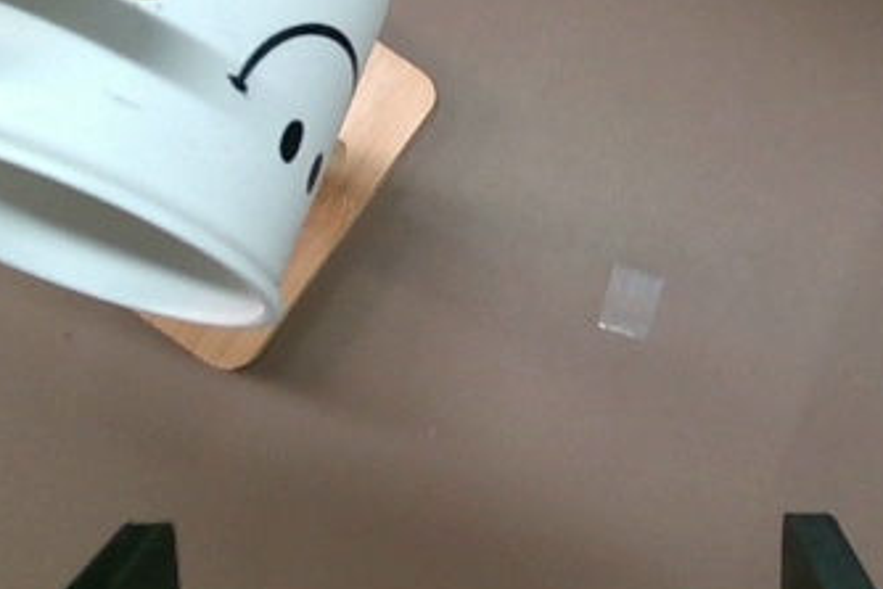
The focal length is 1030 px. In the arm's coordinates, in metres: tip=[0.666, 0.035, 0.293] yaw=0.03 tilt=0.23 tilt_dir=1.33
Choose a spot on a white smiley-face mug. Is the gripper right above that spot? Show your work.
White smiley-face mug: at (115, 143)
Where the gripper would land: (491, 380)
Error right in the image ≈ -0.062 m
Error up in the image ≈ 0.067 m
Image right, in the arm's axes = (cos(yaw), sin(yaw)) = (cos(0.03), sin(0.03)) = (1.000, 0.030)
Image up, in the arm's axes = (-sin(yaw), cos(yaw)) = (-0.030, 1.000)
Move = error right · image right + error up · image up = -0.062 · (1.000, 0.030) + 0.067 · (-0.030, 1.000) = (-0.064, 0.065) m
Goal = tip + move = (0.666, 0.035) + (-0.064, 0.065) = (0.602, 0.100) m
Length of the move = √((-0.064)² + 0.065²) = 0.091 m
Lined up (within 0.02 m)? 0.091 ≥ 0.02, so no
